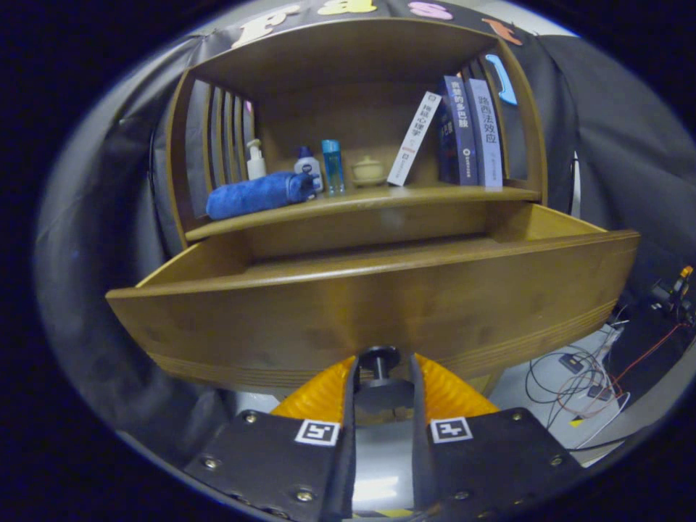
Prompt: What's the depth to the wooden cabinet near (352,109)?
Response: About 19.8 in.

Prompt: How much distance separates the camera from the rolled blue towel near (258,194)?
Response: The depth is 13.0 in.

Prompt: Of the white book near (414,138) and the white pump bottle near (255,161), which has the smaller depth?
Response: The white book, by the look of it.

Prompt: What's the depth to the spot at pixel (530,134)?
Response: The depth is 8.8 in.

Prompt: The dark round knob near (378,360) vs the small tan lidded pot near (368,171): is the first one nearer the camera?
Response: yes

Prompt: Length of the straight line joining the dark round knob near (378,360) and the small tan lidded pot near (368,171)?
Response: Roughly 18.0 in.

